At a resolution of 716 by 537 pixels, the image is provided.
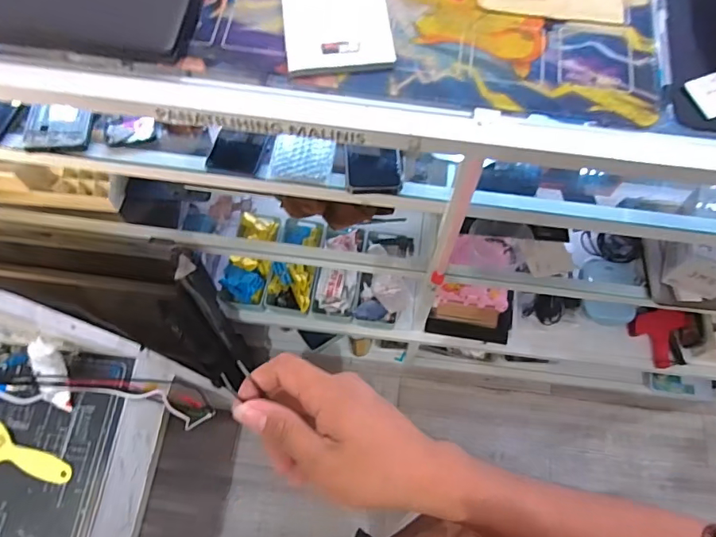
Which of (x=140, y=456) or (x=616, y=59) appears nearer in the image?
(x=616, y=59)

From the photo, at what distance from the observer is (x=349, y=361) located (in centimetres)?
142.2

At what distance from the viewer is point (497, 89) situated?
47.4 centimetres

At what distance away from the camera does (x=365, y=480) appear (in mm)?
297

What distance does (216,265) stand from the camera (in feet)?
4.008

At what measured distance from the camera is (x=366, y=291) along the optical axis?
3.776ft

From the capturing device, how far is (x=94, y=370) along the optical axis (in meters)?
0.687

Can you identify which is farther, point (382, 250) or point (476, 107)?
point (382, 250)

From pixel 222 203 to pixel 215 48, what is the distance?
839 millimetres

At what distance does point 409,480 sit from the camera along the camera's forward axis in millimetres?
299

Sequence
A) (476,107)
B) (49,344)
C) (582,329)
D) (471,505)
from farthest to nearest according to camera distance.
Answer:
(582,329) → (49,344) → (476,107) → (471,505)

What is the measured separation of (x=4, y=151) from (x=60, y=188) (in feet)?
0.910

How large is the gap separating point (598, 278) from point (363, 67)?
0.907 meters

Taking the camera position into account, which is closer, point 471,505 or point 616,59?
point 471,505

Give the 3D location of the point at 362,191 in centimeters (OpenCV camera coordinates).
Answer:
(0.8, -10.3, 65.2)

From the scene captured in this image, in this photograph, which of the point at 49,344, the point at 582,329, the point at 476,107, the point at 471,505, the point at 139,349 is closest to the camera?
the point at 471,505

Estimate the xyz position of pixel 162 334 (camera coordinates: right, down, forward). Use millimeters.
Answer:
(-388, 136, 965)

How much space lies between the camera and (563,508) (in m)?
0.302

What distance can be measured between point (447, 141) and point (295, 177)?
25.5cm

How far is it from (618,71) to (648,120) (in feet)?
0.206

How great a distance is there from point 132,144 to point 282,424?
571mm

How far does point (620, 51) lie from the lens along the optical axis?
1.596 feet

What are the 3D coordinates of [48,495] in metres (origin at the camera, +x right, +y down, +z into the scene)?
(-0.396, 0.293, 0.614)
